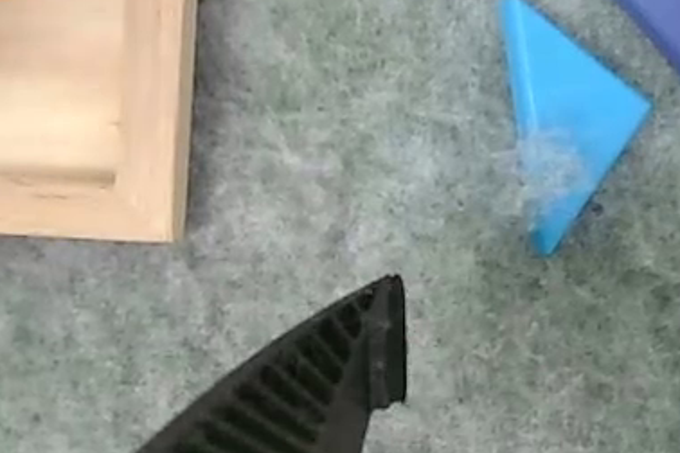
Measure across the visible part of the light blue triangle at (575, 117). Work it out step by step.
Physical size ≈ 2.5 cm
Edge pixels: (515, 125), (649, 108)
Size in the image = √((649 − 515)² + (125 − 108)²) = 135 px
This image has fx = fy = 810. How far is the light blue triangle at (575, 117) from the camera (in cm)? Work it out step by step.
Distance from the camera = focal length × physical size / size in the image = 810 × 2.5 / 135 = 15.0 cm
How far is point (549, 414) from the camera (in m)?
0.158
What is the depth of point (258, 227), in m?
0.152
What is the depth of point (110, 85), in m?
0.147
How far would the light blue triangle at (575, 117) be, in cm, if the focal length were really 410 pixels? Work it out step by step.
Distance from the camera = focal length × physical size / size in the image = 410 × 2.5 / 135 = 7.6 cm
